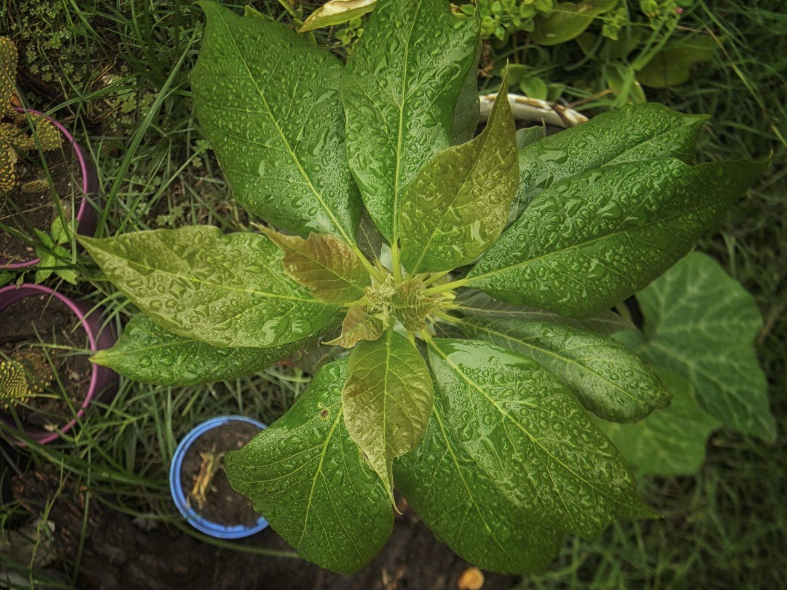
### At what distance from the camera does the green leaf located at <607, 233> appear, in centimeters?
56 centimeters

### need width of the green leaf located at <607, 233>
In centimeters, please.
8 centimeters

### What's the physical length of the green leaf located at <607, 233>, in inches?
8 inches

